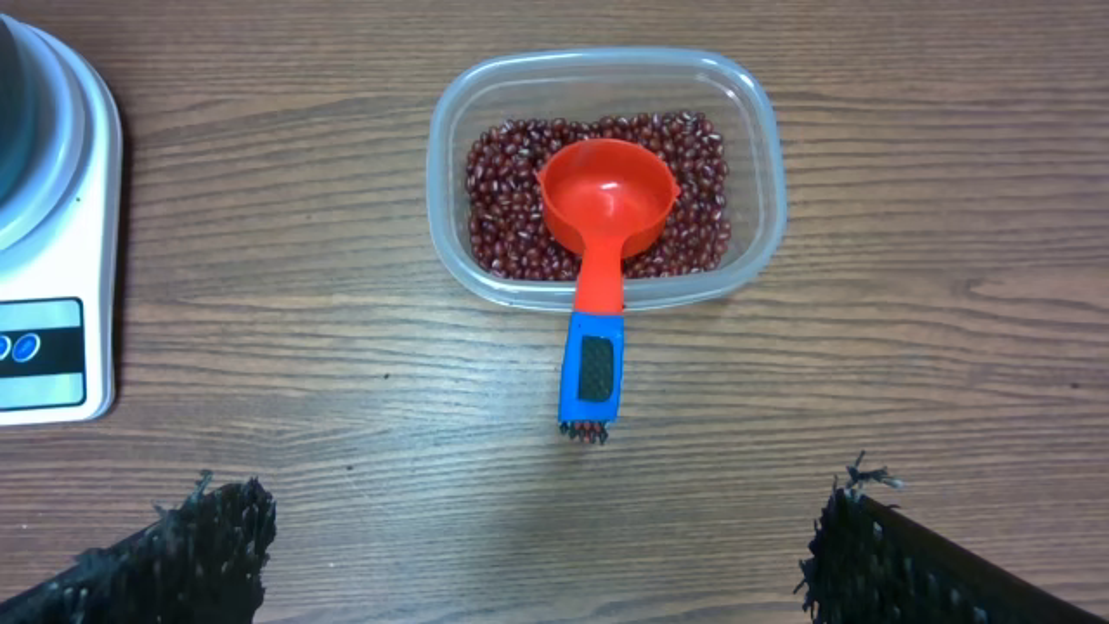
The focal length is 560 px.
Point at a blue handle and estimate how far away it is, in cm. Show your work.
Pixel: (591, 361)
Opposite edges: (587, 421), (597, 315)
Apparent size = √((597 − 587)² + (421 − 315)²) = 106 px
Real size ≈ 4.3 cm
Depth = focal length × real size ÷ apparent size = 560 × 4.3 ÷ 106 = 22.7 cm
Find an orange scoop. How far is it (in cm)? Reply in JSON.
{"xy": [607, 181], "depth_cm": 29.4}
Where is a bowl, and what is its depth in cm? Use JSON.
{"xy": [579, 85], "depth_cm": 27.1}
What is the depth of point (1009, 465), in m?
0.306
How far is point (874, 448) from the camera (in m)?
0.305
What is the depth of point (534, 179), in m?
0.289
